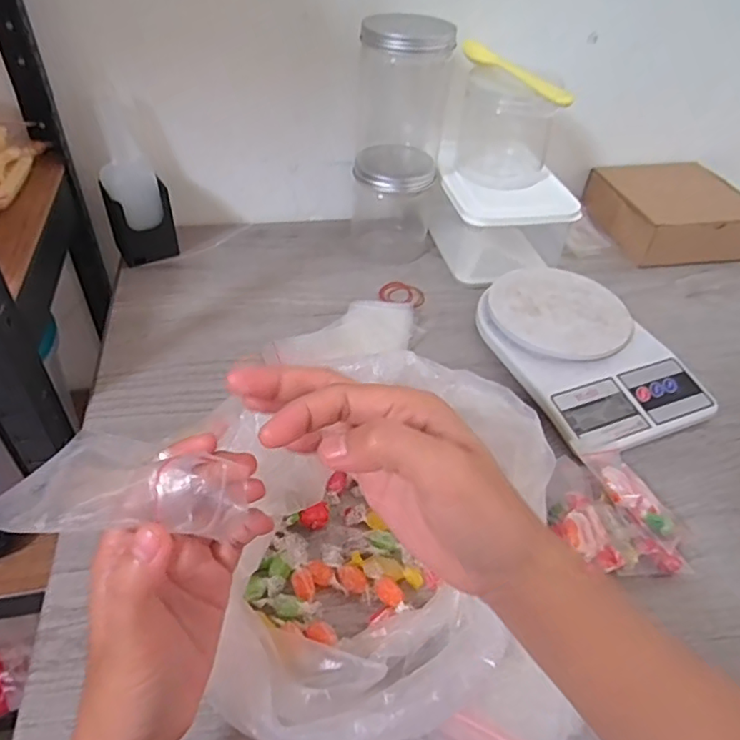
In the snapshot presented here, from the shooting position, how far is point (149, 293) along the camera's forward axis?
1.908 ft

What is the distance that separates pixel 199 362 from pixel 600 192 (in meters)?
0.557

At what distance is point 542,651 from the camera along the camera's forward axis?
23.8 centimetres

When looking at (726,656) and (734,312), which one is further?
(734,312)

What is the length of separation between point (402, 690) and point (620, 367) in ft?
1.133

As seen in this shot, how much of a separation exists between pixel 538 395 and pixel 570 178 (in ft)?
1.381

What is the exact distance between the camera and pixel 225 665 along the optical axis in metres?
0.276

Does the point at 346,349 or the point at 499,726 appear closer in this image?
the point at 499,726

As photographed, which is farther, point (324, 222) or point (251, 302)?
point (324, 222)

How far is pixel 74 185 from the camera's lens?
2.045ft

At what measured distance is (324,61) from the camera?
596mm

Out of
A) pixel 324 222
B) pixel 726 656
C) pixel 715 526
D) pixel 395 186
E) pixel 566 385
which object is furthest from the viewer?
pixel 324 222

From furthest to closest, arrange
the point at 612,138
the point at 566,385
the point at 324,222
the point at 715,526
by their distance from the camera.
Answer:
the point at 612,138 > the point at 324,222 > the point at 566,385 > the point at 715,526

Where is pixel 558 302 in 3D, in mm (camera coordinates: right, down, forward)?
(185, -66, 556)

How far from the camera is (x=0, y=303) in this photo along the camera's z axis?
39.2cm

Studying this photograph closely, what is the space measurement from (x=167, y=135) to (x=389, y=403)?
540mm

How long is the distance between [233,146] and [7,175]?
0.775 ft

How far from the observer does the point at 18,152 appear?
0.538 metres

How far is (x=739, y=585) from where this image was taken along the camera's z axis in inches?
15.18

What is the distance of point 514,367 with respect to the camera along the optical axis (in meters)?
0.510

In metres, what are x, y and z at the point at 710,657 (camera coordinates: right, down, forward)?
(0.210, 0.177, 0.357)

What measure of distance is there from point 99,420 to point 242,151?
364 millimetres

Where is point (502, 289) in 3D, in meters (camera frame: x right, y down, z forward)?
(0.133, -0.081, 0.569)
